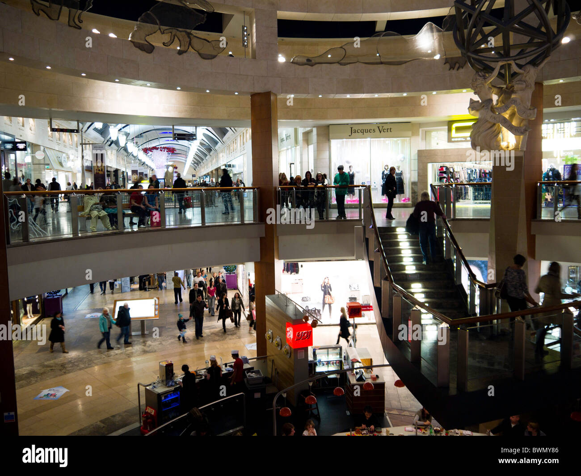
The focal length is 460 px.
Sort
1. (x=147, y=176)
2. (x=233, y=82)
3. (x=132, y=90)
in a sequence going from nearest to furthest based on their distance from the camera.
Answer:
(x=233, y=82) < (x=132, y=90) < (x=147, y=176)

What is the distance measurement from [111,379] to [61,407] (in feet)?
6.25

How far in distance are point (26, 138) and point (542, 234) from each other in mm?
19980

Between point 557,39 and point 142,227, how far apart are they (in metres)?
10.0

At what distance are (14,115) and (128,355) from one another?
8981 mm

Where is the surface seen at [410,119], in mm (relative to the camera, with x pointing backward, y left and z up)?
(-20516, -5312, 5283)

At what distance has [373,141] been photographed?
2194cm

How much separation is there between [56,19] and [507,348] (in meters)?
11.2

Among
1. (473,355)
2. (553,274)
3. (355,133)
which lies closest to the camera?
(473,355)

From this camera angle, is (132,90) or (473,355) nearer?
(473,355)

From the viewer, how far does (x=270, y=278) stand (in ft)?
47.2

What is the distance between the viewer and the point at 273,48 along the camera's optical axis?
1417cm

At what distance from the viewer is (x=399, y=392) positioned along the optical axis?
12.9 metres

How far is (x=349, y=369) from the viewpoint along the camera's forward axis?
33.3ft

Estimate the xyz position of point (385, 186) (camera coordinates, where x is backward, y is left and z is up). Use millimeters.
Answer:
(-14578, -2999, 1623)

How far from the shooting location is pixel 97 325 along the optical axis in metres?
18.7

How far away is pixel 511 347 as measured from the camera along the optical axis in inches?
257

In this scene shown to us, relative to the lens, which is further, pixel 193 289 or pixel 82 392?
pixel 193 289

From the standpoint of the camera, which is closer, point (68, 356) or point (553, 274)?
point (553, 274)

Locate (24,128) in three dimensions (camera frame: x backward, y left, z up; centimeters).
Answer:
(-1950, 1122, 461)

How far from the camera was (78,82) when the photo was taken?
51.0ft

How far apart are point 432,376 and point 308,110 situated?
48.4 ft

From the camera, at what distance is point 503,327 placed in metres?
6.45
